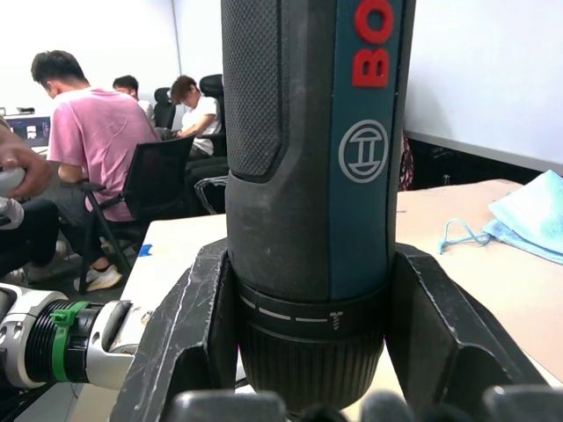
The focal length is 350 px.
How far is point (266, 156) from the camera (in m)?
0.062
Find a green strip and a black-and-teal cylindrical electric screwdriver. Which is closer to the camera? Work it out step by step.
Green strip: at (63, 318), depth: about 23.4 cm
Black-and-teal cylindrical electric screwdriver: at (315, 70), depth: about 5.7 cm
Depths: 5.7 < 23.4
Closer: black-and-teal cylindrical electric screwdriver
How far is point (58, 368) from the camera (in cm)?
23.2
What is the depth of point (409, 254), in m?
0.075
